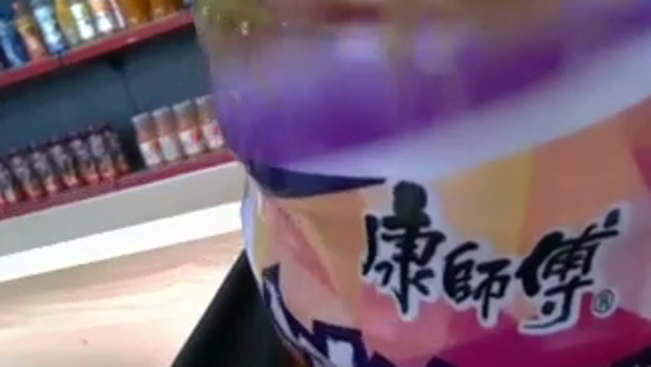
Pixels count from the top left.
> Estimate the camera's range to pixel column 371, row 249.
about 2.6 in
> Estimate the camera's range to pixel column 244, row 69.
about 2.5 in
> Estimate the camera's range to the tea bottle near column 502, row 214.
about 2.4 in
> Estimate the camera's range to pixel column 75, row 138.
about 88.1 in
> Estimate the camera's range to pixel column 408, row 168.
about 2.3 in
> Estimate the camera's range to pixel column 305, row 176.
about 2.5 in
